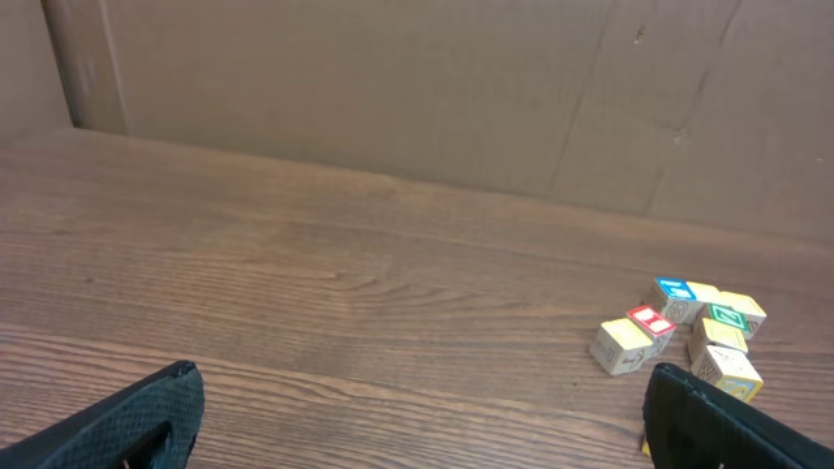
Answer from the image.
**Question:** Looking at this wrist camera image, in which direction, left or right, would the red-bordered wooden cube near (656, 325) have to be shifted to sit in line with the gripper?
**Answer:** Left

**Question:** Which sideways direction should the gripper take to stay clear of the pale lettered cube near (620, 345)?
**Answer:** Left

